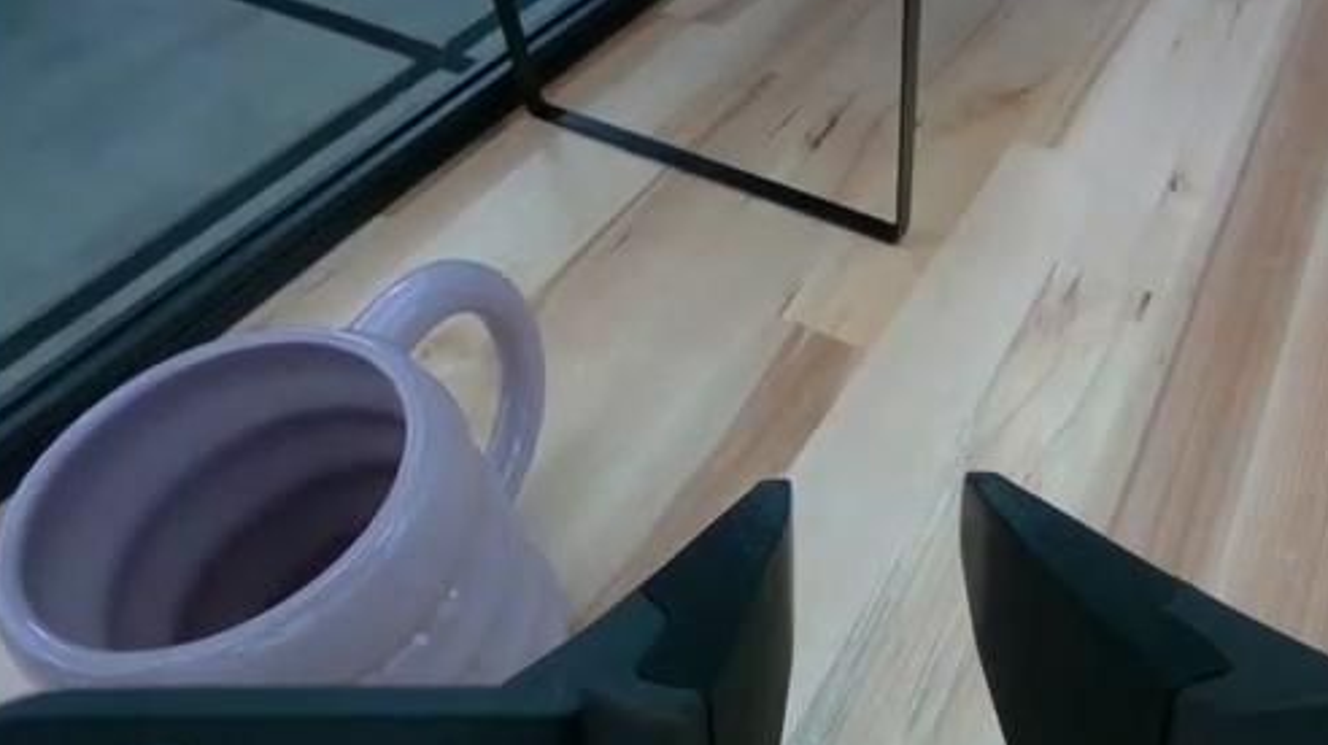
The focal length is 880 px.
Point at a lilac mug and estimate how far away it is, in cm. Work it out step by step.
Location: (257, 538)
Opposite edges: (26, 477), (526, 471)
Size in pixels = √((526 - 26)² + (477 - 471)²) = 500 px
Real size ≈ 11.8 cm
Depth = focal length × real size / size in pixels = 880 × 11.8 / 500 = 20.8 cm
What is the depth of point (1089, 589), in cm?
7.3
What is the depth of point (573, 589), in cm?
26.5
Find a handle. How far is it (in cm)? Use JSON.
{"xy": [449, 287], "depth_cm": 22.1}
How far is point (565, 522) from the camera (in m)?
0.28
